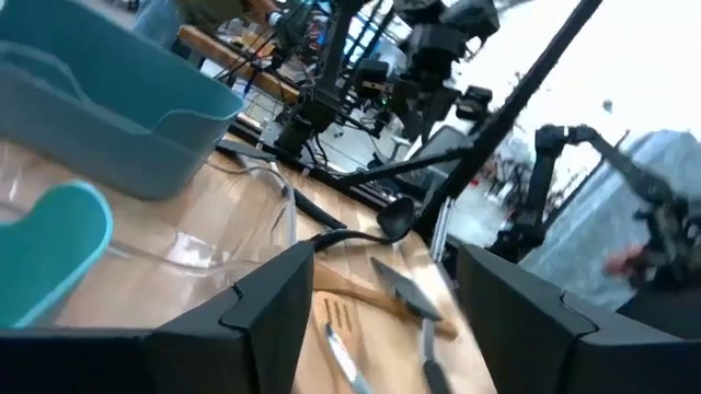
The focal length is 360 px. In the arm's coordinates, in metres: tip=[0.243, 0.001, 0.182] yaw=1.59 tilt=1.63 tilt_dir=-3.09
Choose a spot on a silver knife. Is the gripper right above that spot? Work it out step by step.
Silver knife: at (340, 355)
Spot straight below the gripper: below the image
Error right in the image: about 0.075 m
Error up in the image: about 0.173 m
Image right, in the arm's axes = (cos(yaw), sin(yaw)) = (cos(1.59), sin(1.59)) = (-0.019, 1.000)
Image up, in the arm's axes = (-sin(yaw), cos(yaw)) = (-1.000, -0.019)
Move = error right * image right + error up * image up = 0.075 * (-0.019, 1.000) + 0.173 * (-1.000, -0.019) = (-0.174, 0.072) m
Goal = tip + move = (0.243, 0.001) + (-0.174, 0.072) = (0.069, 0.073) m
Length of the move = sqrt((-0.174)^2 + 0.072^2) = 0.188 m
Lined up (within 0.02 m)? 0.188 >= 0.02, so no
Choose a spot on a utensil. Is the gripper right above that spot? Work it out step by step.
Utensil: at (334, 310)
Spot straight below the gripper: below the image
Error right in the image: about 0.065 m
Error up in the image: about 0.235 m
Image right, in the arm's axes = (cos(yaw), sin(yaw)) = (cos(1.59), sin(1.59)) = (-0.019, 1.000)
Image up, in the arm's axes = (-sin(yaw), cos(yaw)) = (-1.000, -0.019)
Move = error right * image right + error up * image up = 0.065 * (-0.019, 1.000) + 0.235 * (-1.000, -0.019) = (-0.236, 0.061) m
Goal = tip + move = (0.243, 0.001) + (-0.236, 0.061) = (0.007, 0.062) m
Length of the move = sqrt((-0.236)^2 + 0.061^2) = 0.244 m
Lined up (within 0.02 m)? 0.244 >= 0.02, so no
